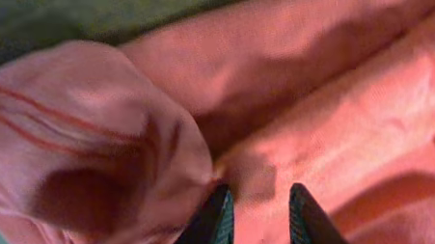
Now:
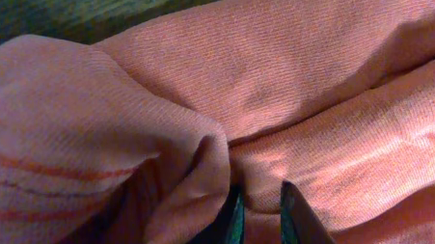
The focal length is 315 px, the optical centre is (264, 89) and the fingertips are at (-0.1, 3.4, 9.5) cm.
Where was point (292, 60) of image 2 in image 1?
[259, 54]
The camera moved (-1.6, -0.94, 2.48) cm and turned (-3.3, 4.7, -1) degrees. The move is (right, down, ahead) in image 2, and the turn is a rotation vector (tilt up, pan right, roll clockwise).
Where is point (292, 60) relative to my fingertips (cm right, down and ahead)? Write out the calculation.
In image 1: (259, 54)
Lens distortion: small
With the camera's turn undone = (259, 54) rotated by (3.3, -4.7, 1) degrees = (234, 35)
Shift in x = 234 - 292 = -58 px
Pixels from centre = 234 - 264 = -30 px
Depth = (focal length * move right - pixels from centre * move ahead) / shift = (315 * (-1.6) - (-30) * 2.48) / (-58) = (-504 - (-74.4)) / (-58) = -429.6 / (-58) = 7.4 cm
Right of the camera = (x - centre x) * depth / focal length = (292 - 264) * 7.4 / 315 = 0.7 cm
Down from the camera = (y - centre y) * depth / focal length = (60 - 89) * 7.4 / 315 = -0.7 cm
From the fingertips = (right, down, depth) - fingertips = (0.7, -0.7, 7.4) - (-0.1, 3.4, 9.5) = (0.8, -4.1, -2.1) cm
If I closed now, would that point be between the fingertips? no
